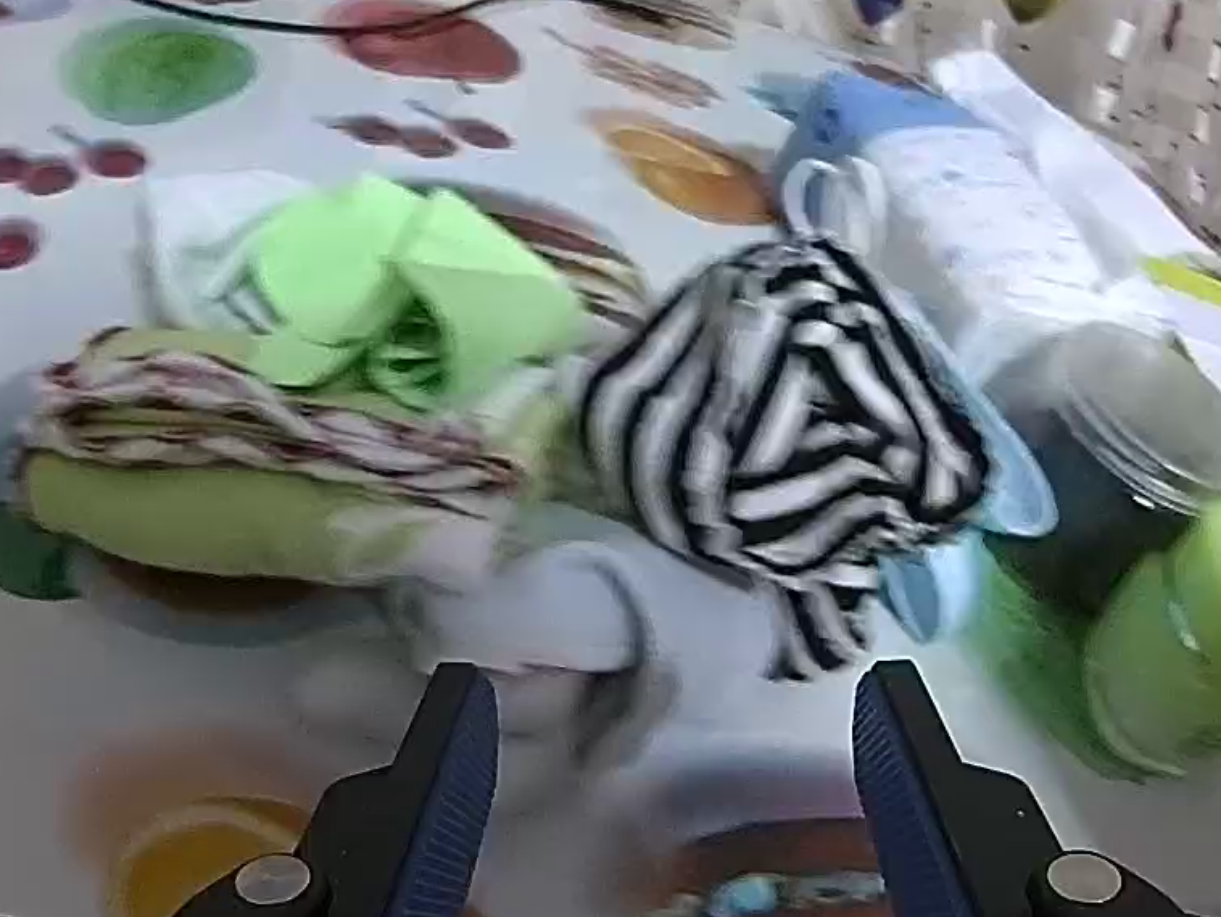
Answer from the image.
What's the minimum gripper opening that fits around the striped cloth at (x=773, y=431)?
Approx. 6.7 cm
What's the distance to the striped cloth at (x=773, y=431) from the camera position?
Approx. 18.3 cm
